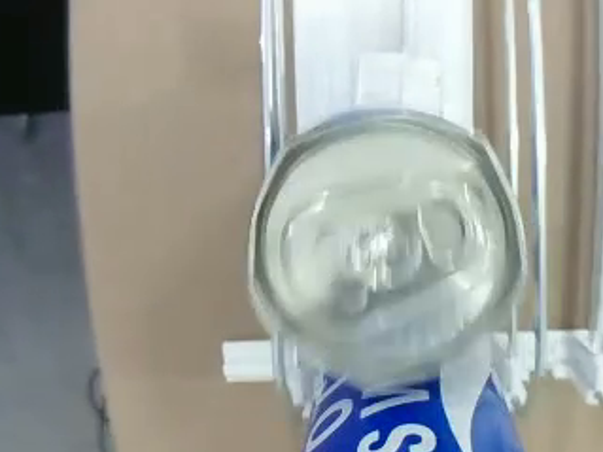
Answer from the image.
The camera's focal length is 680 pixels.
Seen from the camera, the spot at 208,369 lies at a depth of 281mm.
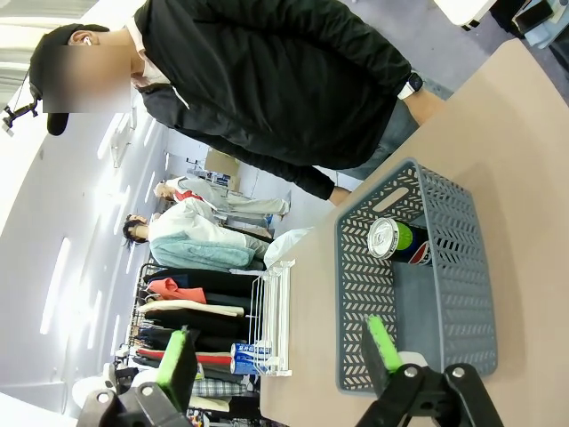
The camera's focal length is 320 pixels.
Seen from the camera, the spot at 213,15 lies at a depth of 521mm.
